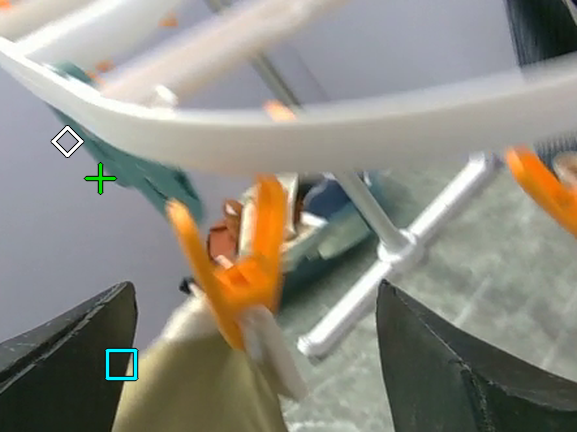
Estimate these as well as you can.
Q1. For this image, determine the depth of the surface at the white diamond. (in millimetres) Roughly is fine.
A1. 819 mm

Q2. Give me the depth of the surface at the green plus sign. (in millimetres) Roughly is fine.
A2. 851 mm

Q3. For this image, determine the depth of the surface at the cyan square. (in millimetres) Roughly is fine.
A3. 130 mm

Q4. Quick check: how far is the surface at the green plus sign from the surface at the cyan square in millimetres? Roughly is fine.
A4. 777 mm

